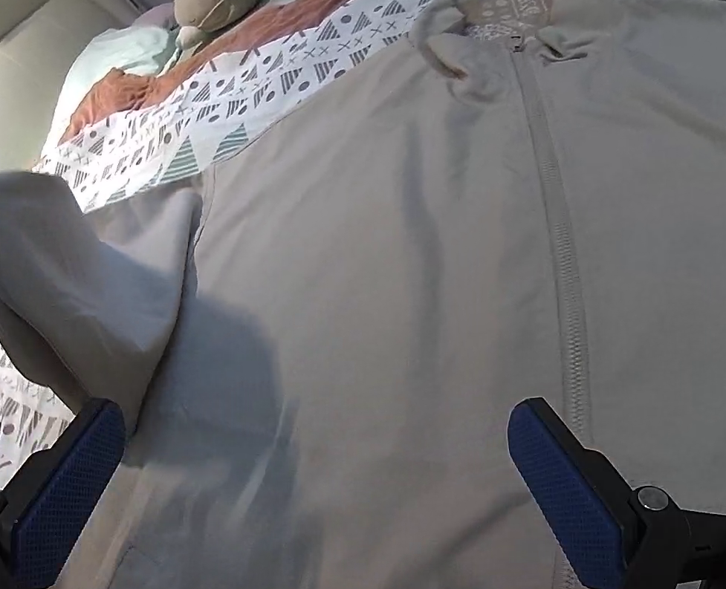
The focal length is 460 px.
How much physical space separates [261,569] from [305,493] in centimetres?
4.6

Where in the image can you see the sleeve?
(74, 280)

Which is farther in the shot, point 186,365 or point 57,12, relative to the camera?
point 57,12

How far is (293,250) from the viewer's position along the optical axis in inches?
12.95

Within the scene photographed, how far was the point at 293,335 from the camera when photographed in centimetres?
28.1

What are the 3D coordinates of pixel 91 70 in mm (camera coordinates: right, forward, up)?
(-689, 969, 582)

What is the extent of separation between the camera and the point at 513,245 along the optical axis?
0.231 m

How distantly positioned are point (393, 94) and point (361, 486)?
0.998 ft

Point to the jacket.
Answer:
(468, 287)

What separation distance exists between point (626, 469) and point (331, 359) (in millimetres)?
161

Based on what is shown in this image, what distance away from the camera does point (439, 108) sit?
328 millimetres

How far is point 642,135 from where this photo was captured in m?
0.232

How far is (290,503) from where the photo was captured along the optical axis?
0.214m

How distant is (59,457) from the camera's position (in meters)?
0.075

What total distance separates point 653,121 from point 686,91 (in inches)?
1.70

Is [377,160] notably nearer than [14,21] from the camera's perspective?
Yes

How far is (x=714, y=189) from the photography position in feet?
0.609

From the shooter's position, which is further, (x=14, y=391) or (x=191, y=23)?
(x=191, y=23)

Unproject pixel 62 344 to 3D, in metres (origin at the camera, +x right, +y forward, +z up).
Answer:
(-0.172, 0.232, -0.030)
